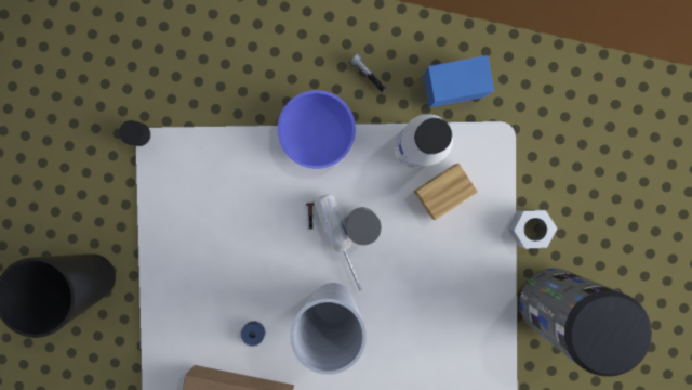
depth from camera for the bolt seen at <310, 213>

479 millimetres.

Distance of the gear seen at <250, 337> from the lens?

481 millimetres.

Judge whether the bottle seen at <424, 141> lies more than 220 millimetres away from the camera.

Yep.

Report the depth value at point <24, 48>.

487 millimetres.

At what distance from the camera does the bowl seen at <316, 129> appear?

479 millimetres.

